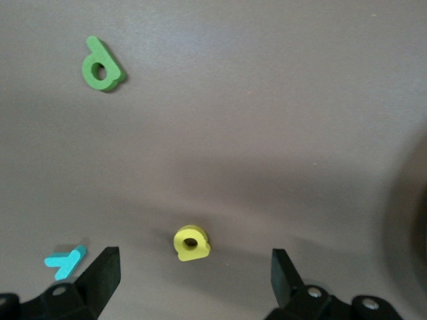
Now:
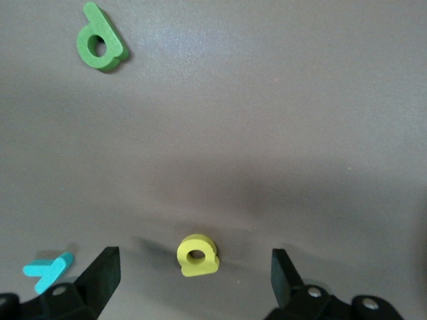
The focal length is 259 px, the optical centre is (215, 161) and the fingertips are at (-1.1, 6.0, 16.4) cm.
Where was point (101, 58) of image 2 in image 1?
[103, 81]
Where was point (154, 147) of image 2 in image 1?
[150, 152]
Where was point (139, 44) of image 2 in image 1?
[133, 67]
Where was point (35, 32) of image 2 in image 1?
[47, 61]
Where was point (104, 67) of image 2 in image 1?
[105, 88]
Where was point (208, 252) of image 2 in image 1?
[199, 240]
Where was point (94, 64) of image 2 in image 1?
[97, 86]
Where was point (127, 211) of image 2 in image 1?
[130, 206]
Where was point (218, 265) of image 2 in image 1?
[209, 250]
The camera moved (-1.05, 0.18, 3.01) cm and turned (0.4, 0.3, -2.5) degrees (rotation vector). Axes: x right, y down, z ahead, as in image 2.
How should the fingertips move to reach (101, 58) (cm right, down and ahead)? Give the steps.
Same point in image 1: (103, 81)
Lens distortion: small
Corrected for the turn = (103, 81) rotated by (-0.4, -0.3, 2.5) degrees = (105, 78)
Shift in y = 78 - 58 = 20 px
Pixels from centre = 78 - 161 = -83 px
Depth = (focal length × move down - pixels from centre × move ahead) / shift = (259 × 0.18 - (-83) × 3.01) / 20 = (46.62 - (-249.83)) / 20 = 296.45 / 20 = 14.8 cm
Right of the camera = (x - centre x) × depth / focal length = (101 - 215) × 14.8 / 259 = -6.5 cm
Down from the camera = (y - centre y) × depth / focal length = (58 - 161) × 14.8 / 259 = -5.9 cm
From the fingertips = (right, down, depth) - fingertips = (-6.5, -5.9, 14.8) - (-1.1, 6.0, 16.4) = (-5.4, -11.9, -1.6) cm
Is that point where the fingertips would close? no
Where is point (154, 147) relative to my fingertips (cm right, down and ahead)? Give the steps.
Same point in image 1: (150, 152)
Lens distortion: small
Corrected for the turn = (150, 152) rotated by (-0.4, -0.3, 2.5) degrees = (149, 151)
Shift in x = 149 - 154 = -5 px, too small to triangulate
Estimated depth ≈ 15.9 cm
Right of the camera = (x - centre x) × depth / focal length = (154 - 215) × 15.9 / 259 = -3.7 cm
Down from the camera = (y - centre y) × depth / focal length = (147 - 161) × 15.9 / 259 = -0.9 cm
From the fingertips = (right, down, depth) - fingertips = (-3.7, -0.9, 15.9) - (-1.1, 6.0, 16.4) = (-2.6, -6.9, -0.5) cm
Is that point where the fingertips would close? no
